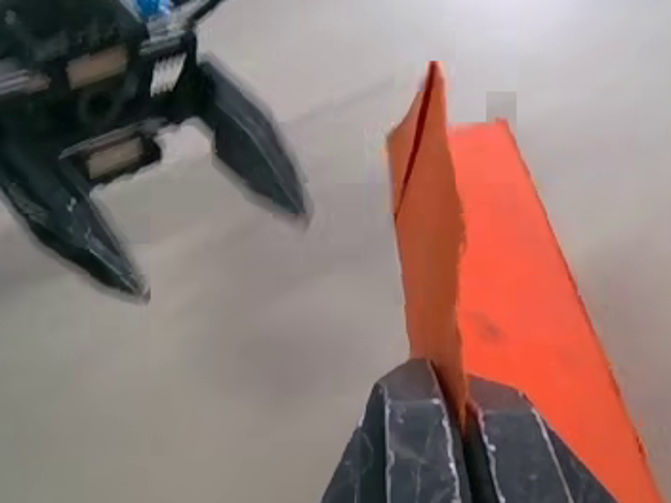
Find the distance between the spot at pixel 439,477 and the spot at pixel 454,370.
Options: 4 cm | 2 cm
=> 2 cm
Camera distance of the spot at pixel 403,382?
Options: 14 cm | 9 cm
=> 9 cm
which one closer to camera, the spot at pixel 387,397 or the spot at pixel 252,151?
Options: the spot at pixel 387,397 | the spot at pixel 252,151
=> the spot at pixel 387,397
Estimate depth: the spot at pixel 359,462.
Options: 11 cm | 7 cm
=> 7 cm
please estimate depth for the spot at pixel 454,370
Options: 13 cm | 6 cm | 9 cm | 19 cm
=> 9 cm
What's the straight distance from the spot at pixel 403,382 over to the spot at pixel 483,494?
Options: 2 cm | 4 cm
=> 2 cm
